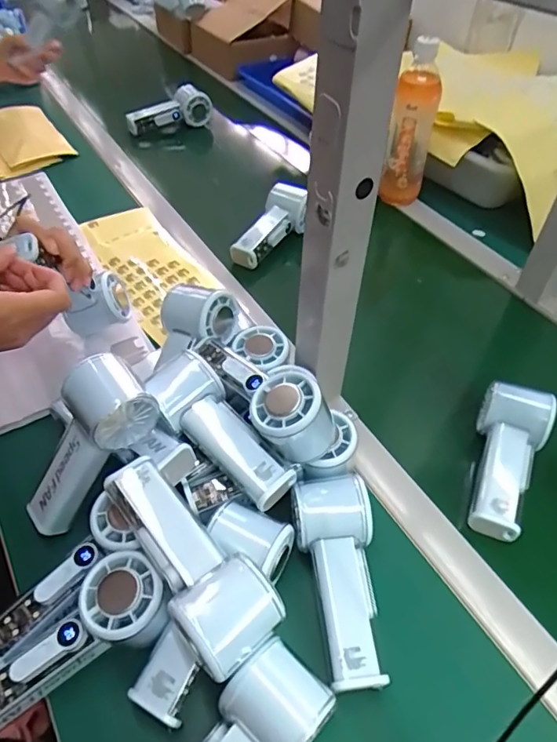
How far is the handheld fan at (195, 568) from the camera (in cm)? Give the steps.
Edges: (134, 461), (254, 651)
Actual size ≈ 15.8 cm
Size in the image = √((254 − 134)² + (651 − 461)²) = 225 px
Focal length ≈ 520 px
Distance from the camera = focal length × actual size ÷ size in the image = 520 × 15.8 ÷ 225 = 36.5 cm
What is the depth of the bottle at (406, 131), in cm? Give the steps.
Edges: (431, 37), (393, 205)
Actual size ≈ 24.5 cm
Size in the image = √((431 − 393)² + (205 − 37)²) = 172 px
Distance from the camera = focal length × actual size ÷ size in the image = 520 × 24.5 ÷ 172 = 74.1 cm
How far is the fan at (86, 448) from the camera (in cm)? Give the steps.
Edges: (139, 381), (28, 514)
Actual size ≈ 13.8 cm
Size in the image = √((139 − 28)² + (514 − 381)²) = 173 px
Distance from the camera = focal length × actual size ÷ size in the image = 520 × 13.8 ÷ 173 = 41.5 cm
